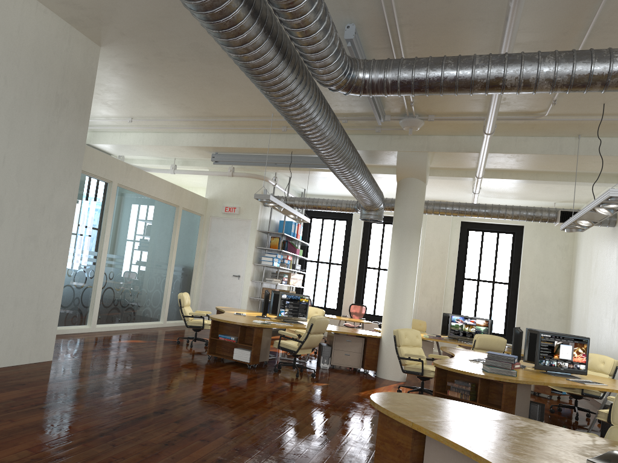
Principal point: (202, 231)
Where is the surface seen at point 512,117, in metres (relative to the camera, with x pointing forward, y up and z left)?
(8.05, 1.72, -4.67)

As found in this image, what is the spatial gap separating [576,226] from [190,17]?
640cm

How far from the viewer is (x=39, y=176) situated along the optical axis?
6755 mm

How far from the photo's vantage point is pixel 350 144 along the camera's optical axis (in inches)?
312

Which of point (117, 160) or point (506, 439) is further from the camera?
point (117, 160)

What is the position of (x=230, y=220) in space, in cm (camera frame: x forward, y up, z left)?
(1455, 29, -78)

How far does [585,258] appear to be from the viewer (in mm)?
12803

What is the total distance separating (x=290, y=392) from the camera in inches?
289

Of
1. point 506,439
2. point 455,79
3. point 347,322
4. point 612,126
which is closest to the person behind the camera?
point 506,439

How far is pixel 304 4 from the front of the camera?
3.77 meters

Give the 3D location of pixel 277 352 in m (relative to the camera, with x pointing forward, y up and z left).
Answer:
(11.35, -2.57, -1.61)

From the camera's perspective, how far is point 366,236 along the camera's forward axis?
1673 centimetres

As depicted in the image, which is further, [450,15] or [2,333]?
[2,333]

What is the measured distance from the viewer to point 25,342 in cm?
680

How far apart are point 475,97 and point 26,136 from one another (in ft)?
20.3

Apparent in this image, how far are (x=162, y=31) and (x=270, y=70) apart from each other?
98.9 inches

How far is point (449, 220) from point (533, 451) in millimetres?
13649

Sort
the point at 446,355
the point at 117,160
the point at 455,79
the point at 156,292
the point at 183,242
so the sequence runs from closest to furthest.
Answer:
1. the point at 455,79
2. the point at 446,355
3. the point at 117,160
4. the point at 156,292
5. the point at 183,242

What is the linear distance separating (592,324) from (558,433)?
1020 centimetres

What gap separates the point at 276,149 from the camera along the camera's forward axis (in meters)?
10.9

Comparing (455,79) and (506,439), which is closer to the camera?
(506,439)

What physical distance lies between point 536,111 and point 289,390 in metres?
5.41

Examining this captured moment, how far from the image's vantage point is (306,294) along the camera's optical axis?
22726 millimetres
